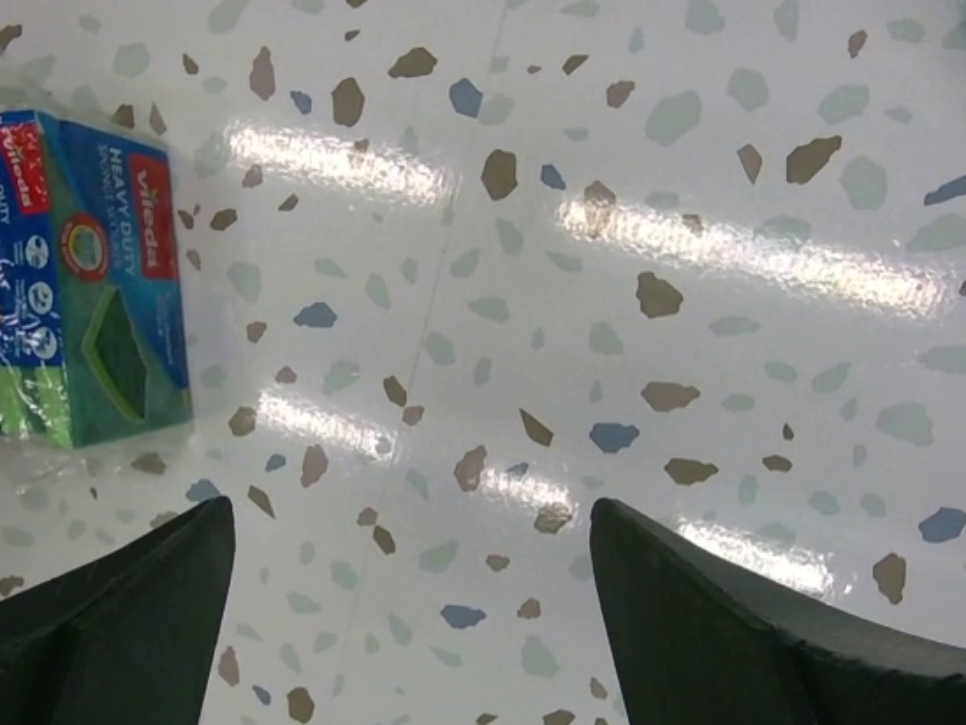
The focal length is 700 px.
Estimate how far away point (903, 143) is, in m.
0.235
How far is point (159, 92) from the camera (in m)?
0.305
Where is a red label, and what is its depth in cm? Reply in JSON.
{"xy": [18, 141], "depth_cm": 23.9}
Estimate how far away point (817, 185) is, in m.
0.243
